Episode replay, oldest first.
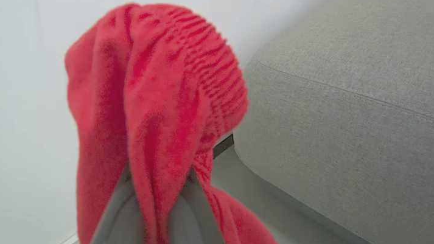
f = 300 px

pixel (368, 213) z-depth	43.4 cm
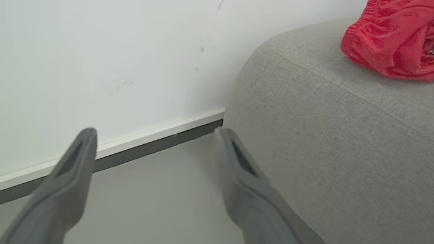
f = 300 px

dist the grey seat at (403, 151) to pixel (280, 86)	18.5 cm
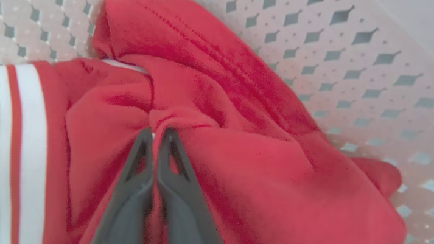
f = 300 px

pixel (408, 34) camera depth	13.1 cm
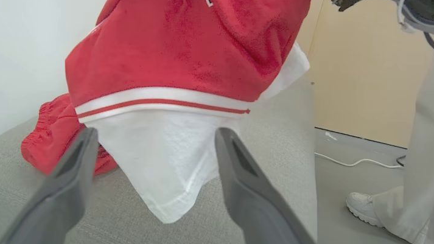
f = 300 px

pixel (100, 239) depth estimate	34.6 cm
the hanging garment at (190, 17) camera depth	21.7 cm
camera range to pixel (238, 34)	21.4 cm
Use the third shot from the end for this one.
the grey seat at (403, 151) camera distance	39.9 cm
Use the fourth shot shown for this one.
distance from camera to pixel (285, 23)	22.6 cm
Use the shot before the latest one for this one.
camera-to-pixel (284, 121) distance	15.9 cm
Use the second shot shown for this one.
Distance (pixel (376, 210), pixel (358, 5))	66.8 cm
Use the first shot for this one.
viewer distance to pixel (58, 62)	40.0 cm
